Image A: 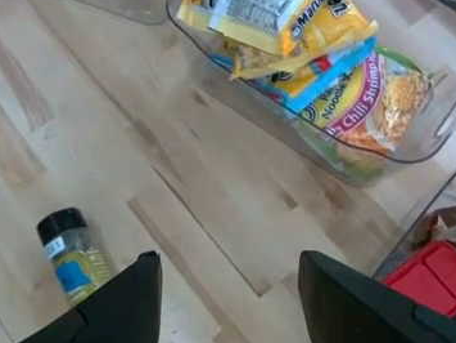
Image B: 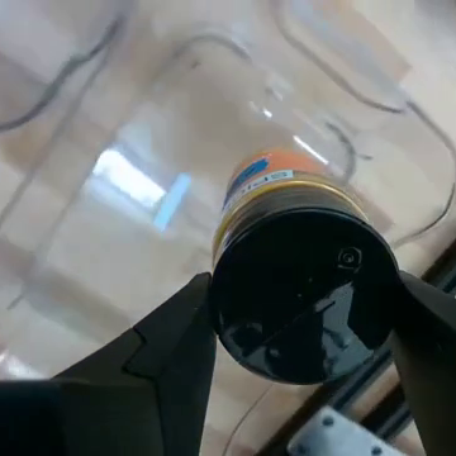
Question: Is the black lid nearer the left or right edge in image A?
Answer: left

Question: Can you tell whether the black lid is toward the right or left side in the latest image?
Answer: right

